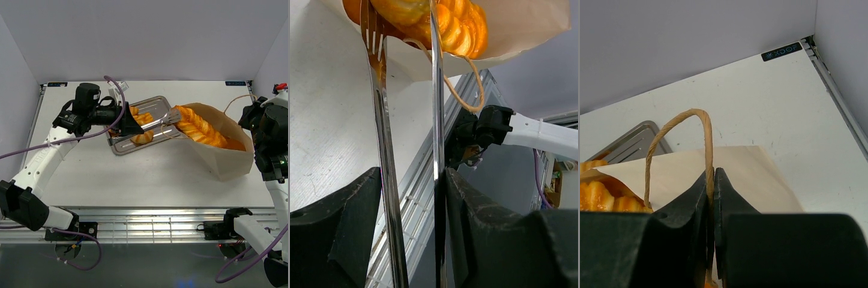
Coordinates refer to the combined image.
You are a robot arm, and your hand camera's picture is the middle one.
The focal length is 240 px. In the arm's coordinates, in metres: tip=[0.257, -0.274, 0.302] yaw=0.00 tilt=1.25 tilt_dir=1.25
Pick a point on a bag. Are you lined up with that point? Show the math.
Bag: at (521, 24)
Going straight down, the gripper lands at: (290, 189)
Error right in the picture ≈ 0.232 m
Error up in the picture ≈ 0.254 m
Picture right, in the arm's axes = (cos(yaw), sin(yaw)) = (cos(0.00), sin(0.00)) = (1.000, 0.000)
Picture up, in the arm's axes = (-sin(yaw), cos(yaw)) = (0.000, 1.000)
Move = error right × picture right + error up × picture up = 0.232 × (1.000, 0.000) + 0.254 × (0.000, 1.000) = (0.232, 0.254) m
New position = tip + move = (0.257, -0.274) + (0.232, 0.254) = (0.489, -0.020) m
Length of the move = √(0.232² + 0.254²) = 0.344 m
Lined up (within 0.02 m)? 0.344 ≥ 0.02, so no
